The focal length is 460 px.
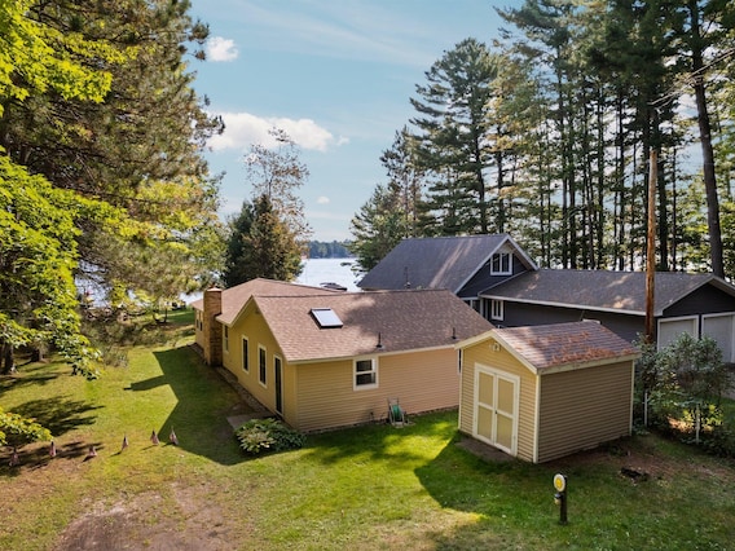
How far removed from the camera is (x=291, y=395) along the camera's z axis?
13158 millimetres

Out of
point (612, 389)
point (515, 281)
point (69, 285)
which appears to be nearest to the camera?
point (69, 285)

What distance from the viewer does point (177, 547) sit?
25.6 ft

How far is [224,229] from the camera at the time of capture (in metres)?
41.6

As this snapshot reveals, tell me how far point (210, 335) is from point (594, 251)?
27.2 metres

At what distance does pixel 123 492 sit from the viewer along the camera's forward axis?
989cm

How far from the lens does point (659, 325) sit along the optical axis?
1823 centimetres

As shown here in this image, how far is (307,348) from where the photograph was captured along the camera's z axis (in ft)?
42.7

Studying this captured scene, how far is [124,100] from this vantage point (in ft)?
43.3

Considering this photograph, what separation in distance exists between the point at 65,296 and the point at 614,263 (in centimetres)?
3401

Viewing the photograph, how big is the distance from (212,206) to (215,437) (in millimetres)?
21489

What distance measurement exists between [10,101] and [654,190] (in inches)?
688

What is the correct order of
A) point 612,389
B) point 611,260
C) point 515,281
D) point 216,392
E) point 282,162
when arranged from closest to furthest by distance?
point 612,389
point 216,392
point 515,281
point 611,260
point 282,162

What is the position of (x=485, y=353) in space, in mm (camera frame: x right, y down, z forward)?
(2957, 1955, 11474)

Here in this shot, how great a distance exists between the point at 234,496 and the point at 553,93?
3194 cm

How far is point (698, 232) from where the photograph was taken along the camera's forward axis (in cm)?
2960

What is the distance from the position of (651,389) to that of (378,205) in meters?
37.9

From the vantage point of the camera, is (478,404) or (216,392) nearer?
(478,404)

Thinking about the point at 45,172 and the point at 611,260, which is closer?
the point at 45,172

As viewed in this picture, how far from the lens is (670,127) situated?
93.7 feet

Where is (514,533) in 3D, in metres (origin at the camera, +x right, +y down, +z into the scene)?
(2.39, 4.20, 7.47)

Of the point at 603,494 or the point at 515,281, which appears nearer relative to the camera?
the point at 603,494

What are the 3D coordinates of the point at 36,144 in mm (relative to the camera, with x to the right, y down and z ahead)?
(-8459, -3360, 11903)
